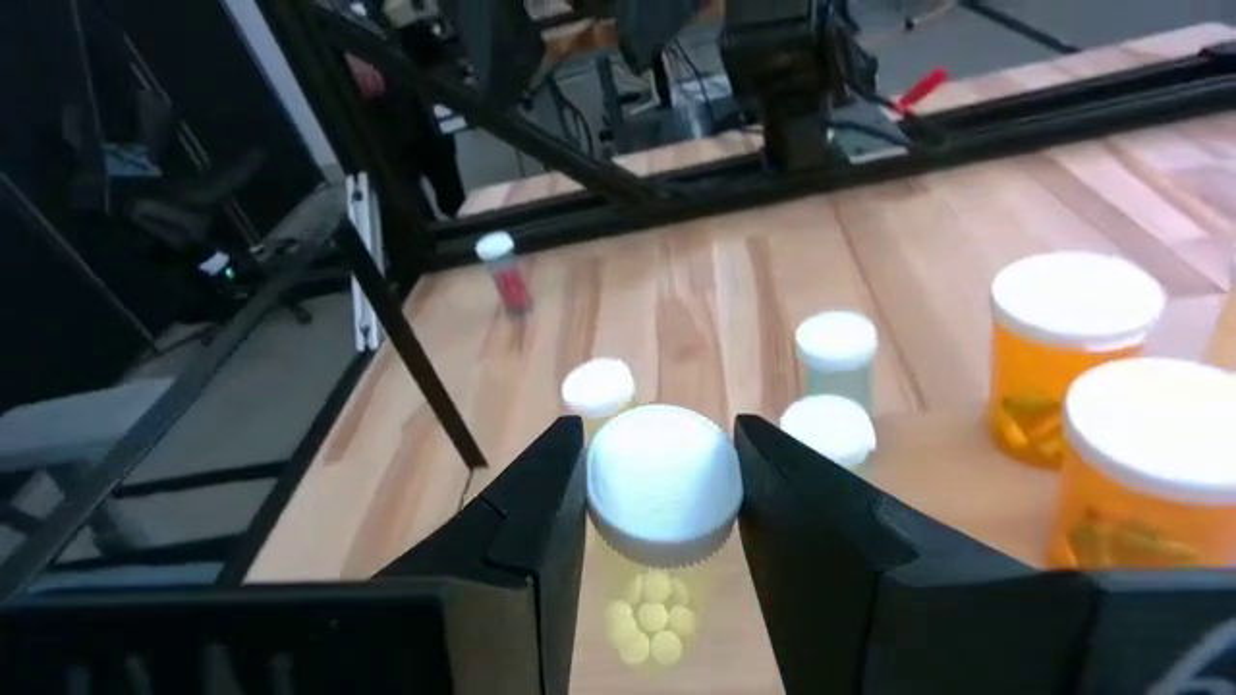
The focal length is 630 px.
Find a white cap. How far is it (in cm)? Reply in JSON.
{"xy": [1148, 404], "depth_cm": 15.8}
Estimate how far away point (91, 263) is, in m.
2.42
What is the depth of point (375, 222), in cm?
53.8
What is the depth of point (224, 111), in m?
3.10
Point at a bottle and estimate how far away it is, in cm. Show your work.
Pixel: (495, 248)
Edges: (490, 233), (516, 316)
Size in pixels = sqrt((516 - 490)^2 + (316 - 233)^2) = 87 px
Real size: about 6.6 cm
Distance = focal length * real size / size in pixels = 630 * 6.6 / 87 = 47.8 cm
